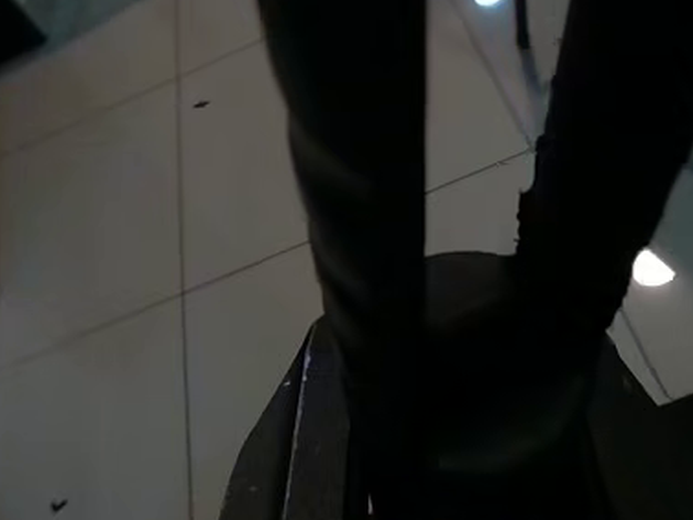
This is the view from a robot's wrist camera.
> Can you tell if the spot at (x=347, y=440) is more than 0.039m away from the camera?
yep
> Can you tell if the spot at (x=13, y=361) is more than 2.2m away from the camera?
nope
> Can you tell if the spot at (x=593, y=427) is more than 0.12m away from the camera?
nope
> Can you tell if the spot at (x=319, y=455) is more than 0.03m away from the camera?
yep
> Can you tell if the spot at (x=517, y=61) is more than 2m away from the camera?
nope
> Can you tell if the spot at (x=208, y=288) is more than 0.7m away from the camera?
yep
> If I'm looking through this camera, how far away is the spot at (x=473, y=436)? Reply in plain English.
In this image, the depth of the spot at (x=473, y=436) is roughly 0.069m.
